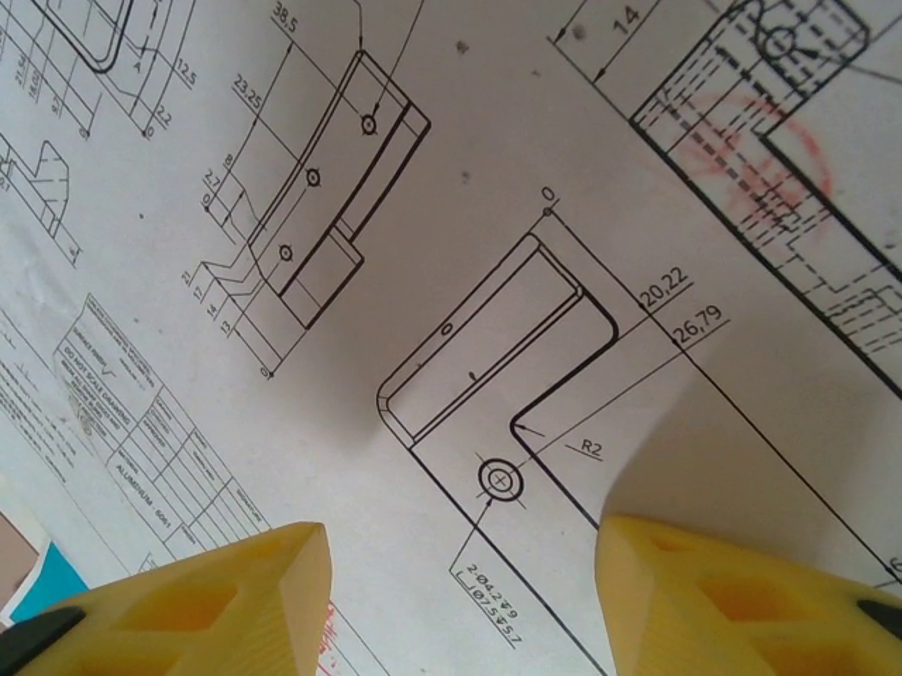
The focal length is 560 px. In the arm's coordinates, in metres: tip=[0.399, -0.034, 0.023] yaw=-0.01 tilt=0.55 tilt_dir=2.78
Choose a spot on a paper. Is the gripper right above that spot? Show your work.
Paper: pixel (465, 352)
Where the gripper would land: (481, 528)
Gap right in the picture ≈ -0.001 m
Gap up in the picture ≈ 0.032 m
Picture right, in the arm's axes = (cos(yaw), sin(yaw)) = (cos(-0.01), sin(-0.01)) = (1.000, -0.010)
Picture up, in the arm's axes = (-sin(yaw), cos(yaw)) = (0.010, 1.000)
Move = gap right * picture right + gap up * picture up = -0.001 * (1.000, -0.010) + 0.032 * (0.010, 1.000) = (-0.001, 0.032) m
Goal = tip + move = (0.399, -0.034) + (-0.001, 0.032) = (0.398, -0.002) m
Length of the move = sqrt((-0.001)^2 + 0.032^2) = 0.032 m
Lined up (within 0.02 m)? 0.032 >= 0.02, so no
